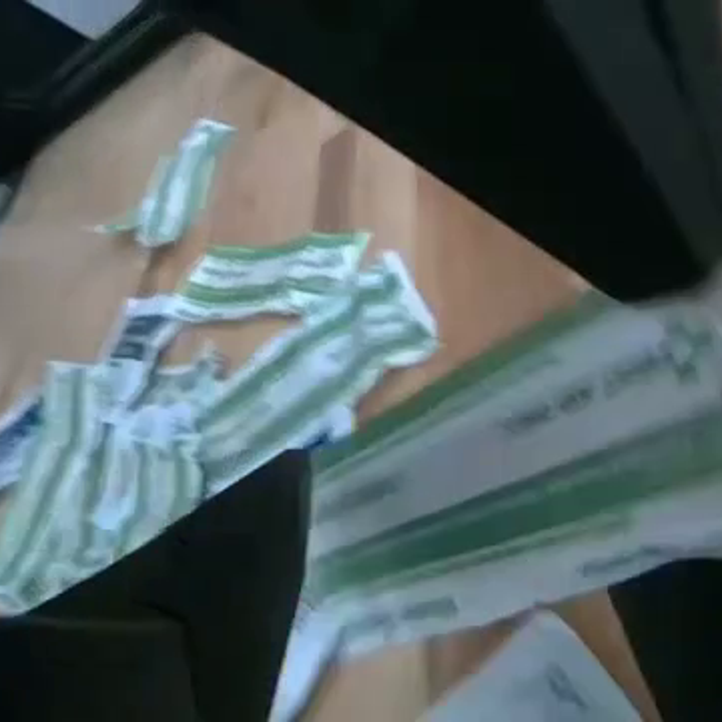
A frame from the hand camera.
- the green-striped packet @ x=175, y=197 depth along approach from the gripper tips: 22.6 cm
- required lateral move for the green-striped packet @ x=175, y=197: left
